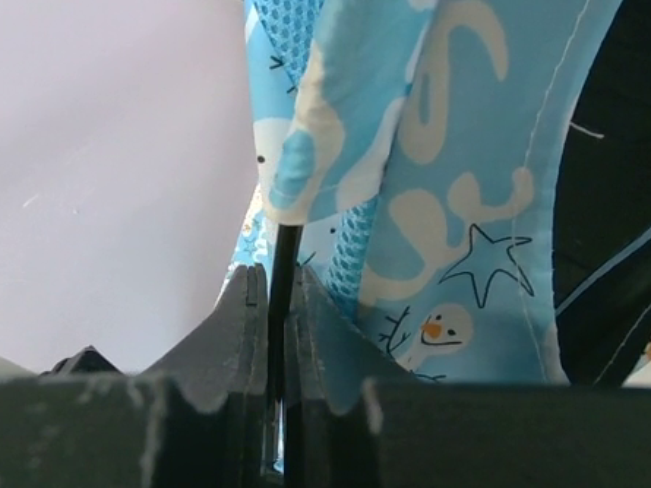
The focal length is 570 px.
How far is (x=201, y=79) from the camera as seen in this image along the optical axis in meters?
0.684

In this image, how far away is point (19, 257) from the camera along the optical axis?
574 mm

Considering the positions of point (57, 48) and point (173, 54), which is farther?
point (173, 54)

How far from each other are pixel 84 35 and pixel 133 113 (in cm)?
9.8

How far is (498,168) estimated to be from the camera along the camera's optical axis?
13.9 cm

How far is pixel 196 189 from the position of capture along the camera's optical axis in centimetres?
69.4

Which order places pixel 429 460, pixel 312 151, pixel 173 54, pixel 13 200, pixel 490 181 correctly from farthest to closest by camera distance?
pixel 173 54
pixel 13 200
pixel 490 181
pixel 312 151
pixel 429 460

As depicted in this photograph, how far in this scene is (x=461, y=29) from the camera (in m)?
0.115

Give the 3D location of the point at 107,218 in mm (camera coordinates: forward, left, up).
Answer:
(628, 246, 29)

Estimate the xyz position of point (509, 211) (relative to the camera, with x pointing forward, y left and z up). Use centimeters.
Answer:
(14.7, -4.6, 0.9)

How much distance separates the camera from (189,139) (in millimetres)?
682

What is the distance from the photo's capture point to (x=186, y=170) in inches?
26.89

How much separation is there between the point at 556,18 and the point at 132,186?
58.9 cm

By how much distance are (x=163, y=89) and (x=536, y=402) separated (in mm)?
680

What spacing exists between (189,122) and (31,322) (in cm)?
28.9

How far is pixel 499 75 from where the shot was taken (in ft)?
0.408

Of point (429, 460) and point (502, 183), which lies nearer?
point (429, 460)

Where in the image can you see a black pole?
[281,250]
